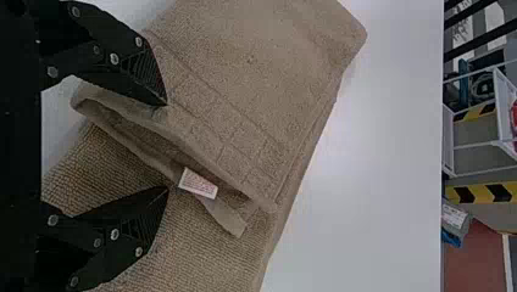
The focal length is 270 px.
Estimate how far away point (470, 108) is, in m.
2.016
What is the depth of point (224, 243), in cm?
20.0
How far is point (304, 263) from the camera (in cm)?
24.6
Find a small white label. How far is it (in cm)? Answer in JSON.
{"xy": [199, 184], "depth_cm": 18.9}
